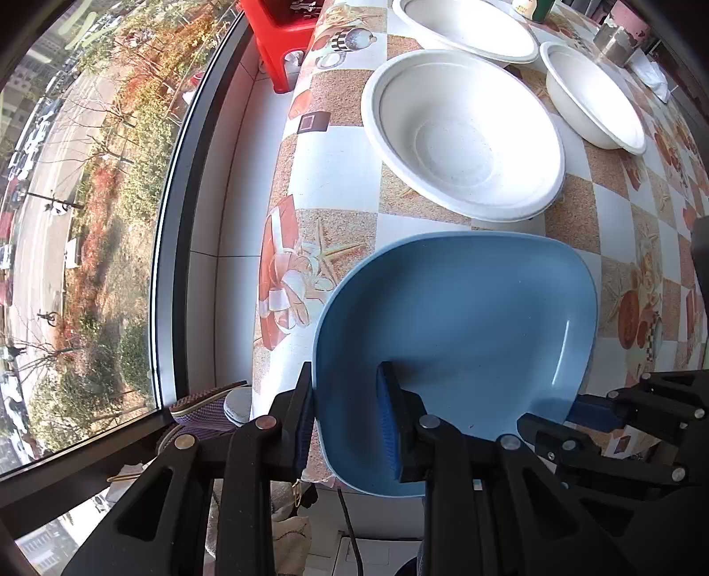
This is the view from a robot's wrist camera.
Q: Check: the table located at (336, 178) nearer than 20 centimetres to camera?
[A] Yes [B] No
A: [A]
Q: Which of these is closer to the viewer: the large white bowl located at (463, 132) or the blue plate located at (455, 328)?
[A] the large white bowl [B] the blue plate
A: [B]
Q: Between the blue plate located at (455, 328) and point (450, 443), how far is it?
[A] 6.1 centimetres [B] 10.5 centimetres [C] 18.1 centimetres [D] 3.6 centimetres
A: [A]
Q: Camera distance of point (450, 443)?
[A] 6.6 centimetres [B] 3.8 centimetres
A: [A]
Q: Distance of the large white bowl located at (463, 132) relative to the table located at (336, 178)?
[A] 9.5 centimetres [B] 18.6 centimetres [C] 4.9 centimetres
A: [A]
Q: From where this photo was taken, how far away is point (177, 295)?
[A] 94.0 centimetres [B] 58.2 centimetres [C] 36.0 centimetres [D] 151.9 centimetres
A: [B]
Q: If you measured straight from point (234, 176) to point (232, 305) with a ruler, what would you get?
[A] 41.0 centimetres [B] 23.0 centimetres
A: [A]
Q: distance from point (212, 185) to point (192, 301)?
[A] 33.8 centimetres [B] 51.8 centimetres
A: [A]
